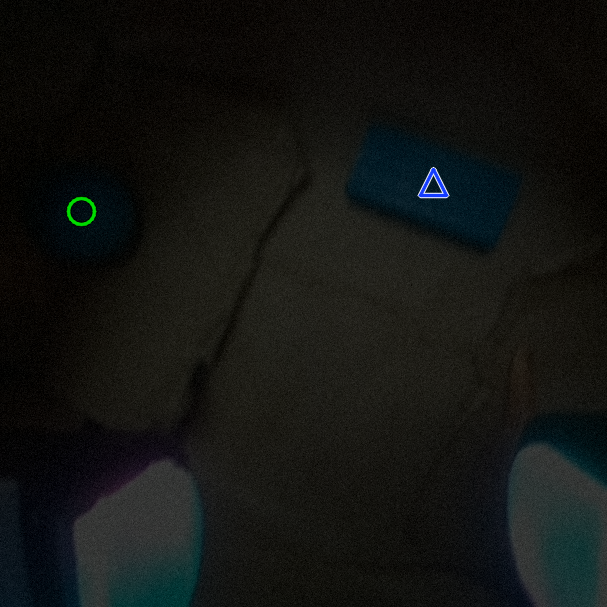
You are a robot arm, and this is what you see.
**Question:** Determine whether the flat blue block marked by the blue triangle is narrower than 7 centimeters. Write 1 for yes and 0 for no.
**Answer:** 1

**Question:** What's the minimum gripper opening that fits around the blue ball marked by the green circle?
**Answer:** Approximately 4.9 centimeters.

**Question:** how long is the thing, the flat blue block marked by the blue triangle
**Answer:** It's about 6.3 centimeters long.

